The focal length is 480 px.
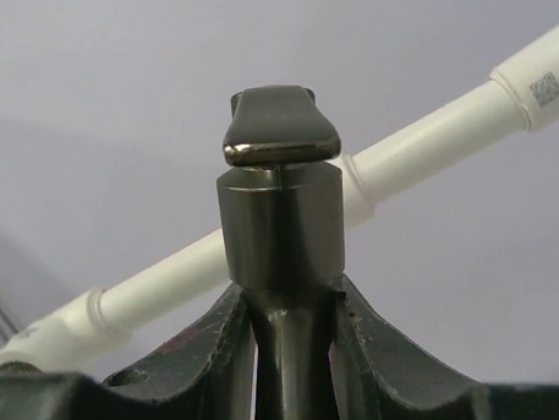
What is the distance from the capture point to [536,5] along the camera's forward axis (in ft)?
1.40

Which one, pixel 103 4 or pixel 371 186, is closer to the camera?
pixel 371 186

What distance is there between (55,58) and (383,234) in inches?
19.27

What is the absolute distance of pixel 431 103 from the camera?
497 mm

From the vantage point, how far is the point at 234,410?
0.09 m

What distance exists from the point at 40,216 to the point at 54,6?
0.32 metres

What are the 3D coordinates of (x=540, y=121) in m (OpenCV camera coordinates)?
(0.111, -0.038, 0.198)

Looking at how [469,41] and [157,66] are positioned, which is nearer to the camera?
[469,41]

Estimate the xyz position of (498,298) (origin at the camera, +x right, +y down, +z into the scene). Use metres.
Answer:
(0.259, 0.104, 0.548)

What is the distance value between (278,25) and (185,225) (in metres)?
0.30

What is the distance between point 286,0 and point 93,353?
41.2cm

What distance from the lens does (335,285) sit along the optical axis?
12.5 centimetres

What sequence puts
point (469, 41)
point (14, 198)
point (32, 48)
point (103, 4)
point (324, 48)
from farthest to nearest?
point (14, 198) → point (32, 48) → point (103, 4) → point (324, 48) → point (469, 41)

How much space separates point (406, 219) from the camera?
0.56 m

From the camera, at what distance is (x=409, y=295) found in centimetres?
59.2

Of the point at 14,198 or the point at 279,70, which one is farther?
the point at 14,198

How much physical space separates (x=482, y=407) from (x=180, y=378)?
0.162 feet

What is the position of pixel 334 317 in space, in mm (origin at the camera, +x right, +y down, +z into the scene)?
(14, 27, 119)

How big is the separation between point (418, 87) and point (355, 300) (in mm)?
428

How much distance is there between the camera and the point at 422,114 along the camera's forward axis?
1.655 feet

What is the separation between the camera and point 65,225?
77.0 cm

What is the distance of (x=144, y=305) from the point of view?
0.776 ft

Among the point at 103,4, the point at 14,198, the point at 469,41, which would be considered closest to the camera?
the point at 469,41
